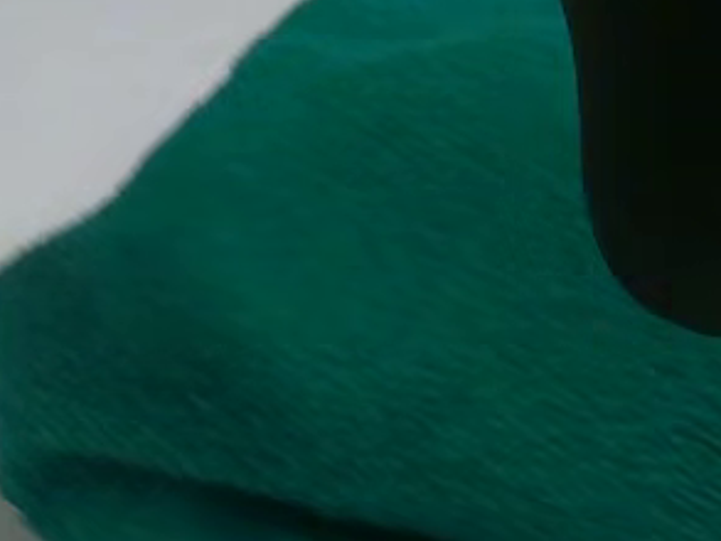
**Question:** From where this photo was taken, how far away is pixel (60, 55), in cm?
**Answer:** 48.6 cm.

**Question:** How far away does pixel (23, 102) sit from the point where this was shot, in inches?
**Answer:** 17.5 in.

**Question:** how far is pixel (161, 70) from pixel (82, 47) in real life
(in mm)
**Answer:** 61 mm.

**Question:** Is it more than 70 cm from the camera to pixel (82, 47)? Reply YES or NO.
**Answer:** NO.

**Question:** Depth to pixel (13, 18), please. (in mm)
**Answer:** 537 mm.

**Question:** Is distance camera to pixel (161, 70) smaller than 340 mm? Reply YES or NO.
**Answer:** NO.

